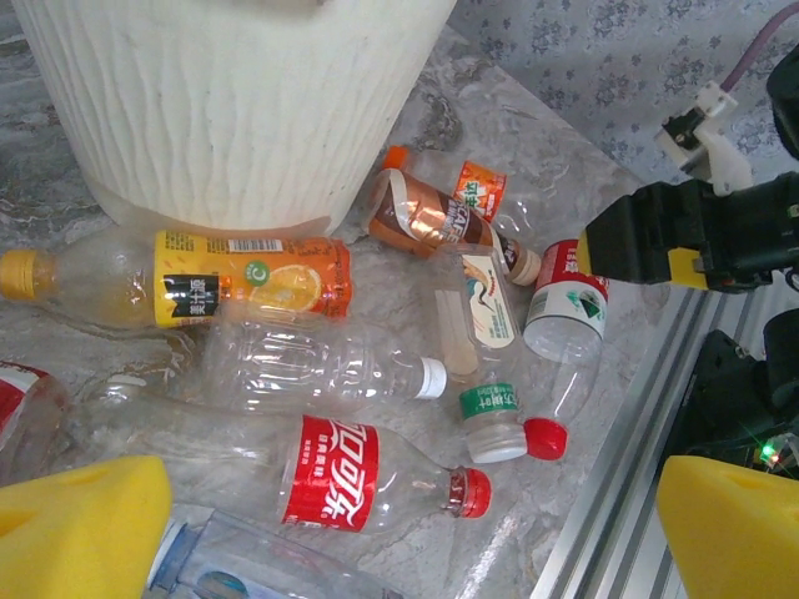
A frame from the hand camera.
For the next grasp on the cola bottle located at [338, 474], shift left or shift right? left
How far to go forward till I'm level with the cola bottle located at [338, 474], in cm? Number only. 13.0
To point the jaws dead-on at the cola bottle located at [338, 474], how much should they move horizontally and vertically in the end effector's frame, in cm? left 3.9 / down 12.9
